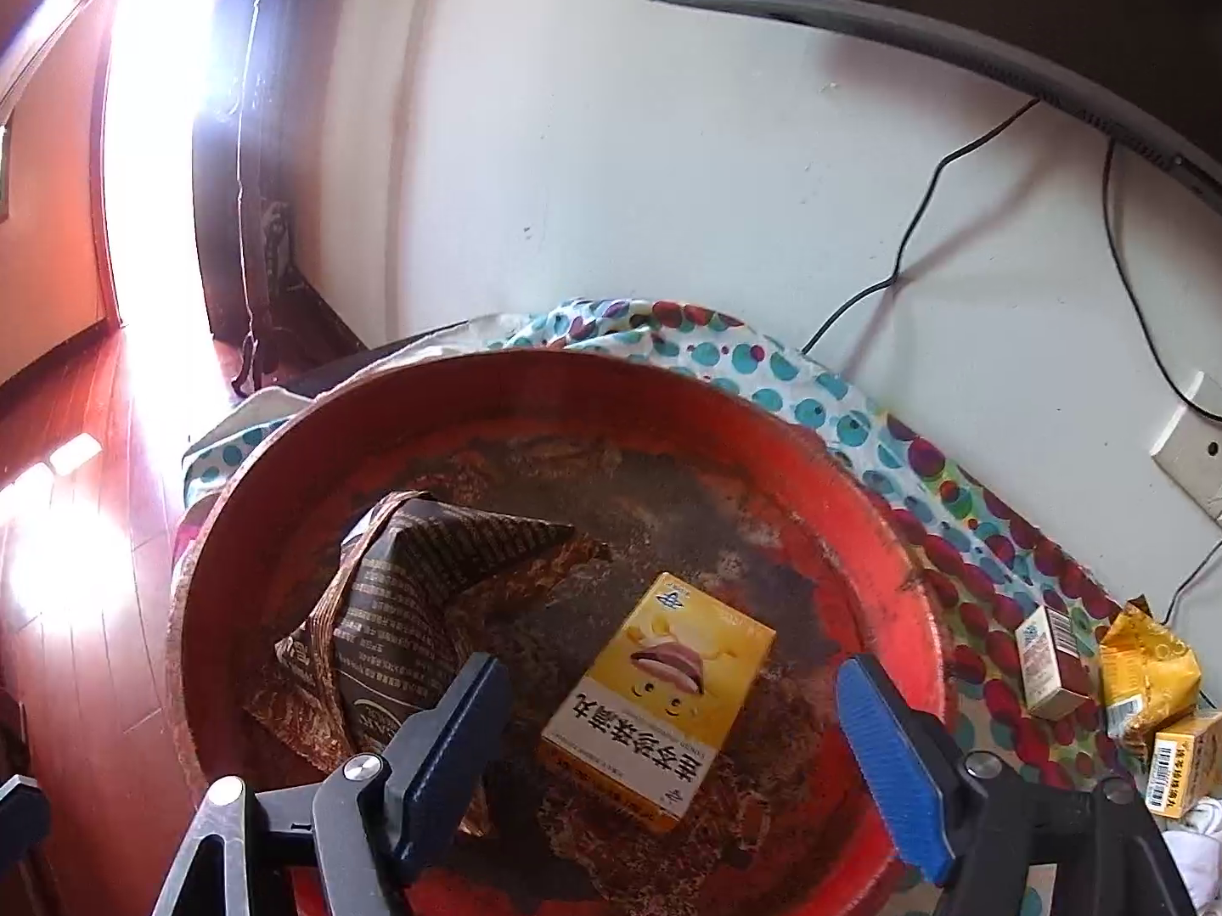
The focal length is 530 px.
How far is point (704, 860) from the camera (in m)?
0.156
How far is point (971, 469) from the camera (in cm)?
39.3
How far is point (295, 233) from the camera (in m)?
1.447
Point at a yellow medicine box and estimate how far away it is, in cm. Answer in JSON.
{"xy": [644, 722], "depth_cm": 16.0}
